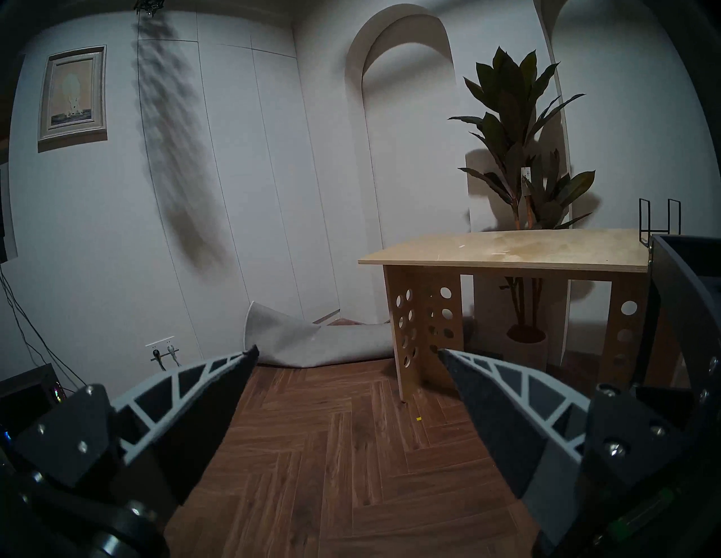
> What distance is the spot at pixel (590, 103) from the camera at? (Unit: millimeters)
Approximately 1056 millimeters.
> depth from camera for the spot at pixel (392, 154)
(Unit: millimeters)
Approximately 1906 millimeters.
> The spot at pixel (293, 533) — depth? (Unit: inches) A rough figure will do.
Approximately 30 inches.
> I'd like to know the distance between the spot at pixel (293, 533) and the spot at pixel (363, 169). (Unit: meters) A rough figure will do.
Approximately 2.06 meters.
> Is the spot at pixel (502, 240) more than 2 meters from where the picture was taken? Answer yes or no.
No.
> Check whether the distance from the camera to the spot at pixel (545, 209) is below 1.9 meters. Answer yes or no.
Yes.
